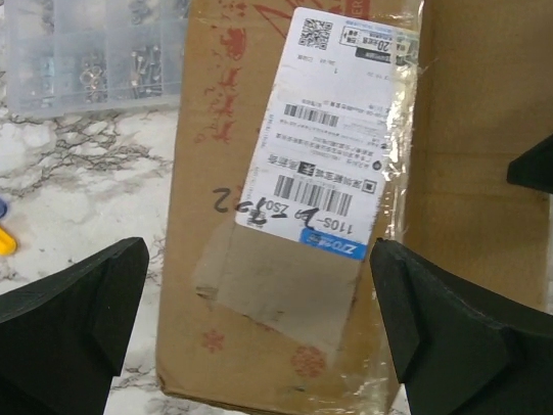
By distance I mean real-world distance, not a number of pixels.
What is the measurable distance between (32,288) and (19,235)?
370 millimetres

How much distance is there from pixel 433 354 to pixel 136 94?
34.6cm

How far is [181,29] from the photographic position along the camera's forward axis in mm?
359

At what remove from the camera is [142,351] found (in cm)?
38.2

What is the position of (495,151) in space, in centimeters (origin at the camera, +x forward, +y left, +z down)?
(28.9, -16.0, -4.1)

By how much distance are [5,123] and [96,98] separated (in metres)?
0.12

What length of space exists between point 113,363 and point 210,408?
28.4 cm

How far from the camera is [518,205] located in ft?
0.93

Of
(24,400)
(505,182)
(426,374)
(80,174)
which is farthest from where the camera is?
(80,174)

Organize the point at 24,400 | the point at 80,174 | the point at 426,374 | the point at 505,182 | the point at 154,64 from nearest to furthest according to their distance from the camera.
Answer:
the point at 24,400, the point at 426,374, the point at 505,182, the point at 154,64, the point at 80,174

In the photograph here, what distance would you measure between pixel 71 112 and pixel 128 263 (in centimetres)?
32.3

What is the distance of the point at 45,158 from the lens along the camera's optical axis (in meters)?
0.40

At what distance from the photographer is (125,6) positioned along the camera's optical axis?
0.37 meters

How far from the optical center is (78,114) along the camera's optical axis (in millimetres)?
393

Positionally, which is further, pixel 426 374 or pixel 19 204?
pixel 19 204

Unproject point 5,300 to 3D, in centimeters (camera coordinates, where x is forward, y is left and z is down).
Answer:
(8.7, 5.9, 2.0)

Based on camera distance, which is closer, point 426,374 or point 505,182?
point 426,374

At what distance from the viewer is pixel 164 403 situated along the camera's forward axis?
0.38 m

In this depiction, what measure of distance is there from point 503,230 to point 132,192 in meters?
0.32

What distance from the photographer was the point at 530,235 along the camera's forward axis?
10.99 inches

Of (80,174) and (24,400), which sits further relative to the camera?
(80,174)

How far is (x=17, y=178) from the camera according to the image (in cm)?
40.5

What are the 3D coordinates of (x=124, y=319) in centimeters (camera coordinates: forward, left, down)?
(13.1, 5.0, 3.6)
